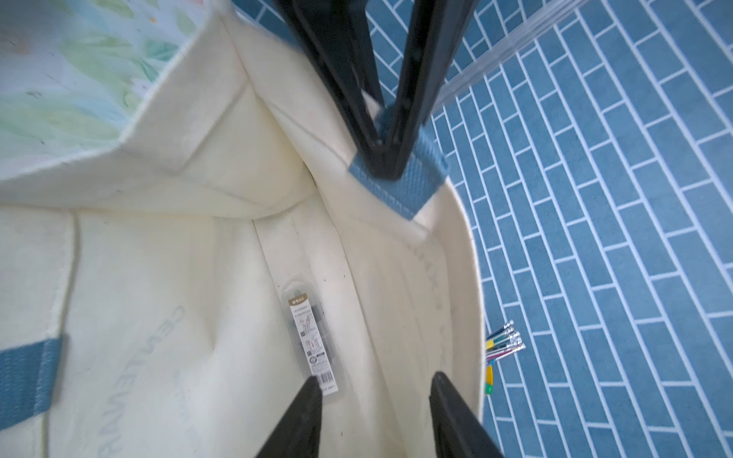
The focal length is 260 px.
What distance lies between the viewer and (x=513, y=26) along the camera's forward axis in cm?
62.0

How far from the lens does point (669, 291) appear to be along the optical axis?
1.421ft

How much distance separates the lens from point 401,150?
107mm

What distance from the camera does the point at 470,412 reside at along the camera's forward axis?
0.07 metres

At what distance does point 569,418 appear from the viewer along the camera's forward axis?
48.4 cm

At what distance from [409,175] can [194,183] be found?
0.11 metres

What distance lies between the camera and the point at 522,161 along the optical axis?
610 millimetres

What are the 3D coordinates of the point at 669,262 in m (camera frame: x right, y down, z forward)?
(0.514, 0.040, 0.439)

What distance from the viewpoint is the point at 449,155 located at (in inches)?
29.01

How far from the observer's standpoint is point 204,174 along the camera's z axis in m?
0.13

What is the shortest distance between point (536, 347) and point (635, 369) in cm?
14.7

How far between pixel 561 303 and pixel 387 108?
59.4 cm

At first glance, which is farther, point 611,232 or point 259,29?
point 611,232

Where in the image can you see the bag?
(159, 277)

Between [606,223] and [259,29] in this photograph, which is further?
[606,223]

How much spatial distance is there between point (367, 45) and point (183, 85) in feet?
0.24

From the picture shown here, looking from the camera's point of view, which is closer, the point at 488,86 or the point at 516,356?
the point at 516,356

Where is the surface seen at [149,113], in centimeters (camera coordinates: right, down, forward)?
(-8.3, -4.3, 9.7)
